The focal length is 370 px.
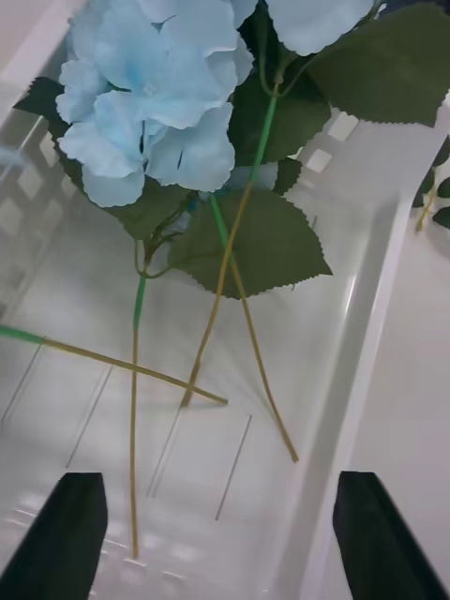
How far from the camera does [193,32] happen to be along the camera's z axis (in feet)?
0.446

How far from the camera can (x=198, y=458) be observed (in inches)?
10.16

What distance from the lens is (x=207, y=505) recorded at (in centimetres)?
25.2

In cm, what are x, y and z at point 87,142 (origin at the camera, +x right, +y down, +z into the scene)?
(-5.5, -6.4, 14.9)

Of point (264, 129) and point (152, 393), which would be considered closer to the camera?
point (264, 129)

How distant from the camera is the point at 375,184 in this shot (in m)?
0.307

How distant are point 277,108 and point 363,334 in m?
0.169

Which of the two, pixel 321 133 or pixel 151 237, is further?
pixel 321 133

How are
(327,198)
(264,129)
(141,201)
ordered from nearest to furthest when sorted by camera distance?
(264,129) < (141,201) < (327,198)

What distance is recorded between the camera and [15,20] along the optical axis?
1.022 ft

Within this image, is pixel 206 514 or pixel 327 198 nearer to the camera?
pixel 206 514

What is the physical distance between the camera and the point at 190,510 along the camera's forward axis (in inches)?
9.82

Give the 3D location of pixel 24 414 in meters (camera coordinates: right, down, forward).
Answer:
(-0.131, 0.076, 0.241)

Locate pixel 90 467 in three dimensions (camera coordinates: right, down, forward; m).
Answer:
(-0.088, 0.111, 0.243)

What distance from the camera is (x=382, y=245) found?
0.997ft

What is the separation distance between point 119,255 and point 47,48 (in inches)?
5.23

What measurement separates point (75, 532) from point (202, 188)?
0.130m

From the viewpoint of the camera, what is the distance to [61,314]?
25.9cm

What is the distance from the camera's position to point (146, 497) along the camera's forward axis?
9.67 inches

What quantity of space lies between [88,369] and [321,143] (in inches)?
9.67

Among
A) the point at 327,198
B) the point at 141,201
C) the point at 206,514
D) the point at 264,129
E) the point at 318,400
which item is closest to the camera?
the point at 264,129

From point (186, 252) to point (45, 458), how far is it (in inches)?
6.41

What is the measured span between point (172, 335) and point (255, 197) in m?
0.117
